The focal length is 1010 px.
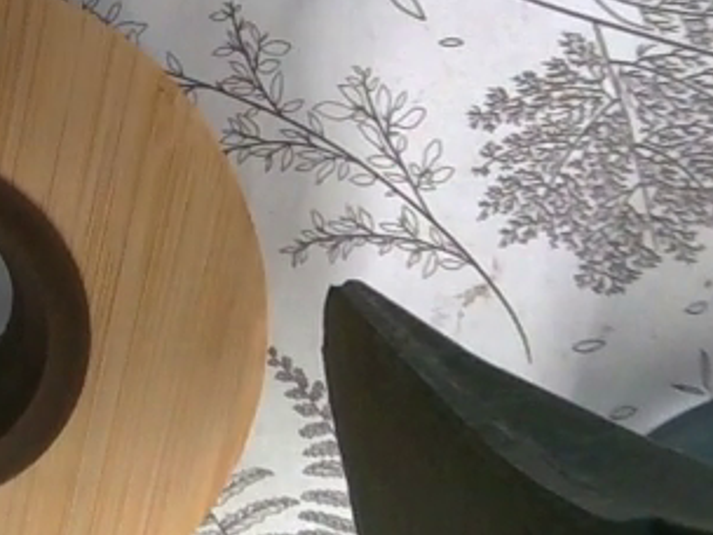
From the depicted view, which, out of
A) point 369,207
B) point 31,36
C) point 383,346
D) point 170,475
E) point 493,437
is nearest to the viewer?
point 493,437

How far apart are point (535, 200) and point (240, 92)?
0.059 meters

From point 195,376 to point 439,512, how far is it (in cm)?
6.9

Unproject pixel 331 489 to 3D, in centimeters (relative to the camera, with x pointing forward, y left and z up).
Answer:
(20.7, 0.6, -4.3)

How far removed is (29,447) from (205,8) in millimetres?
83

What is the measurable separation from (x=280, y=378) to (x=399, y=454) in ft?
0.267

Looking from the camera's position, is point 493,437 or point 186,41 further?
point 186,41

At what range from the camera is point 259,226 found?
7.50 inches

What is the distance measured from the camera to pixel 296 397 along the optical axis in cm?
20.0

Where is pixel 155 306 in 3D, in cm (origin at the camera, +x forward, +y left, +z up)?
(16.3, 3.3, -0.6)

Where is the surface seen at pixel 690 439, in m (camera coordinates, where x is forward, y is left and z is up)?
(0.208, -0.059, -0.031)

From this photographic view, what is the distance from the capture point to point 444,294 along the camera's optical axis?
0.661 feet

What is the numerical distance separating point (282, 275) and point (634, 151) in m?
0.069

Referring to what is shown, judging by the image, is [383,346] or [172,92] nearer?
[383,346]

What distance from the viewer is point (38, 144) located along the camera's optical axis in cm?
15.2

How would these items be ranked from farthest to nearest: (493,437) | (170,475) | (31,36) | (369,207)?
(369,207), (170,475), (31,36), (493,437)

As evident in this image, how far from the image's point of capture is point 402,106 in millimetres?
191

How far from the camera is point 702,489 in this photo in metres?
0.086

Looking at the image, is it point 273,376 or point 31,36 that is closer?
point 31,36

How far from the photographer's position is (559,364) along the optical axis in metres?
0.210

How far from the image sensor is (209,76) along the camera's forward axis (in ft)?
0.595

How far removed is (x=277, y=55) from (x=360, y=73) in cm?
1.5

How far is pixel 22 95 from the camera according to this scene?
0.149 metres
